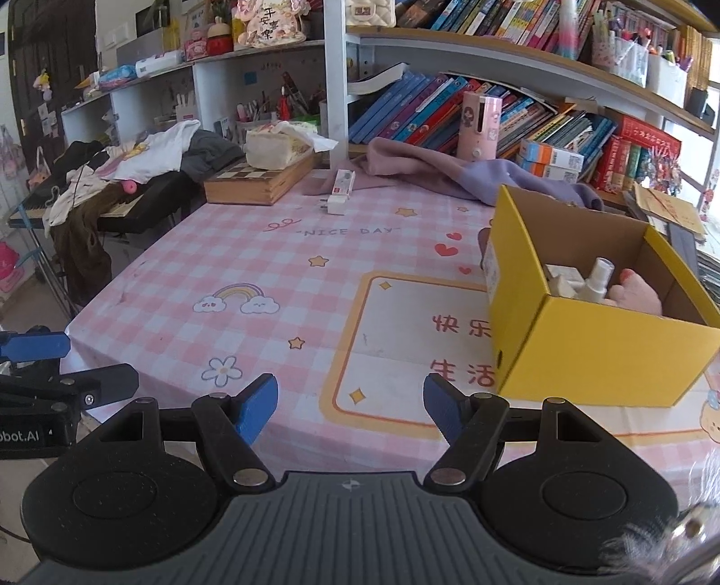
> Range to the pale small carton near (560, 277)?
0.322m.
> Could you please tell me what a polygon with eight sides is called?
A polygon with eight sides is called an octagon.
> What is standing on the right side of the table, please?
An open yellow box
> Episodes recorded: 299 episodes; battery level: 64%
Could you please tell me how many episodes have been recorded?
299 episodes
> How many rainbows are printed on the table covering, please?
Just one
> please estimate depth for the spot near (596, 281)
0.232m.
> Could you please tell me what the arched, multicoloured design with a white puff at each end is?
It is a rainbow with clouds, printed on the pink checked table covering.
